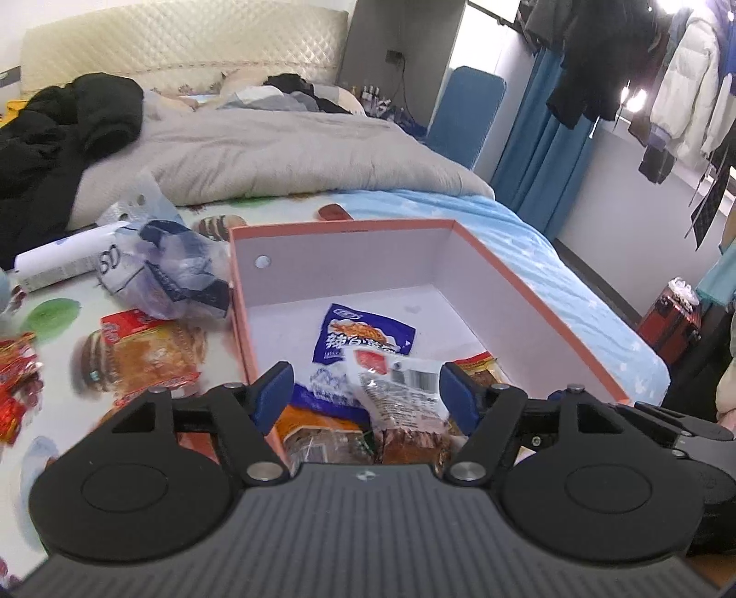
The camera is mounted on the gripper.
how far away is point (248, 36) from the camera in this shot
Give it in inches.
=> Around 52.5 inches
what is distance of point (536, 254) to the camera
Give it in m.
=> Around 0.729 metres
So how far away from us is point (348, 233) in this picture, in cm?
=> Around 41.5 centimetres
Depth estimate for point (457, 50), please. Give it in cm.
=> Around 147.3 centimetres
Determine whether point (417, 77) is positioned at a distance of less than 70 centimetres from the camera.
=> Nope
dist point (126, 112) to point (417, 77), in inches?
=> Around 67.3 inches
